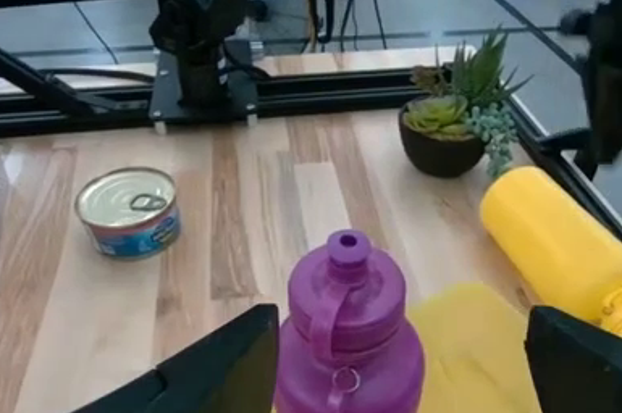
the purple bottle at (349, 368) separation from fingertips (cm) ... 10.9
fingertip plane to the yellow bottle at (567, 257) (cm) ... 27.9
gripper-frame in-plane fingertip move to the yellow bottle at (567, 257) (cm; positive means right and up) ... [+15.4, -10.0]
